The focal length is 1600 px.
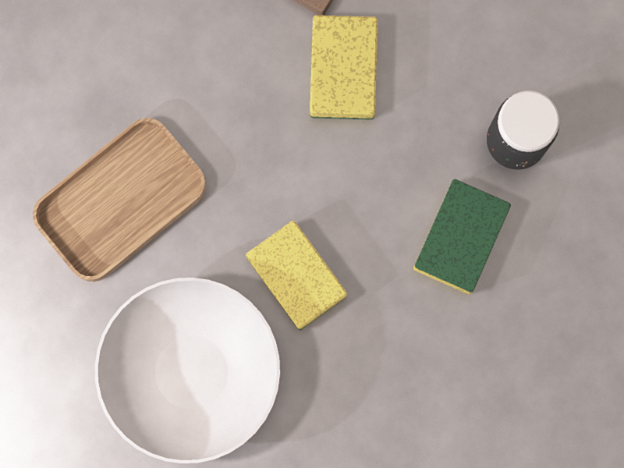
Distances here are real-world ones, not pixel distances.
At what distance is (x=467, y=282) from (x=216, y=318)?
0.859 feet

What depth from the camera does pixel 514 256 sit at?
167.0cm

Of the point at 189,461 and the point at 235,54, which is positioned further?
the point at 235,54

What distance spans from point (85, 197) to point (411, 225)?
0.344 m

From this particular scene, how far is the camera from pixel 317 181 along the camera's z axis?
5.519 feet

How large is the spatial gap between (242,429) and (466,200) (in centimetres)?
32.8

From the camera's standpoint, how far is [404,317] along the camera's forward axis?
166.2 centimetres

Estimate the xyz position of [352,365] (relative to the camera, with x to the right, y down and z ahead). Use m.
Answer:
(0.042, 0.136, 1.656)

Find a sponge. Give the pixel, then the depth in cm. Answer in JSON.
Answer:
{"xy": [343, 67], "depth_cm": 166.9}

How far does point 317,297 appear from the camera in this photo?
163.7cm

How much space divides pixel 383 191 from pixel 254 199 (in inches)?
5.35

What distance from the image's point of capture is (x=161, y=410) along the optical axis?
5.398 feet

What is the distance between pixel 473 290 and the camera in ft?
5.464

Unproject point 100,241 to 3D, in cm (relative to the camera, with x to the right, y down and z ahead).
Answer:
(-22.2, 0.8, 167.2)

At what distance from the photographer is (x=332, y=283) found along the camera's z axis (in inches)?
64.52

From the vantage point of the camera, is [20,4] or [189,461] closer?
[189,461]

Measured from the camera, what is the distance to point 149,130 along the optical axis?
1688mm
